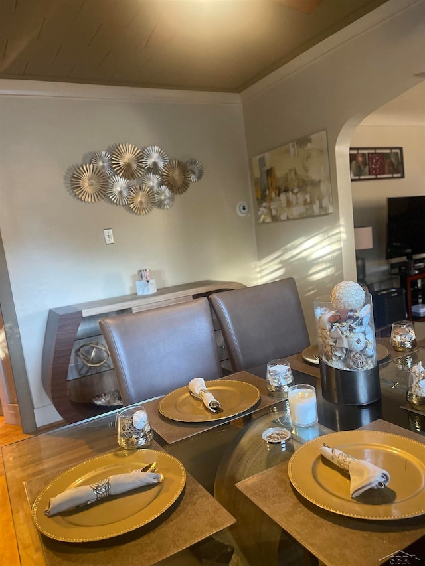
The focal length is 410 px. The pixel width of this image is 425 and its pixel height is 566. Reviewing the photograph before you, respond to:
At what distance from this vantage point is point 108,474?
2.92ft

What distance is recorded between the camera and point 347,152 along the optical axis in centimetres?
277

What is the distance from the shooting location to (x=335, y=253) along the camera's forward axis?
9.27 ft

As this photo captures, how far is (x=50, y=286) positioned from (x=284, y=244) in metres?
1.79

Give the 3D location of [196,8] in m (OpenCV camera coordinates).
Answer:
(-0.08, -1.37, 2.07)

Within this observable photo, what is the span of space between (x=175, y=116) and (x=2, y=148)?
1.29 m

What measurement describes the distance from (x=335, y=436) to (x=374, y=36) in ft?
7.56

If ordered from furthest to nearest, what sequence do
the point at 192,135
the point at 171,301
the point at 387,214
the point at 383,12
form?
1. the point at 387,214
2. the point at 192,135
3. the point at 171,301
4. the point at 383,12

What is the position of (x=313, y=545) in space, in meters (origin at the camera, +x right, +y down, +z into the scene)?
(0.16, 0.40, 0.64)

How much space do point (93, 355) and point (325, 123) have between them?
7.16 ft

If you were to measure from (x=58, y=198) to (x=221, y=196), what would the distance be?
1.31 m

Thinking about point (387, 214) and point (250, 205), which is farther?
point (387, 214)

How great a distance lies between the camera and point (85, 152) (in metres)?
2.90

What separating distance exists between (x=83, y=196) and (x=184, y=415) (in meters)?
2.16

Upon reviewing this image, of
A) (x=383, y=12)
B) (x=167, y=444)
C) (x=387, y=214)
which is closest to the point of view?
(x=167, y=444)

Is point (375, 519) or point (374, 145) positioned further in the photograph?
point (374, 145)

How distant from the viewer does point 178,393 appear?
1.29 m

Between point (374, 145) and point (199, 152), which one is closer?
point (199, 152)

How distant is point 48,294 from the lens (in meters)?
2.81

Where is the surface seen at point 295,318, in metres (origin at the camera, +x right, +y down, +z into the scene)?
(0.38, 0.16, 1.86)

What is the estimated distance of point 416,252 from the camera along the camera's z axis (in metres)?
4.49

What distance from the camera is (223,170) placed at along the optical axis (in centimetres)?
348

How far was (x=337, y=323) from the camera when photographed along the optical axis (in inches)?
41.6
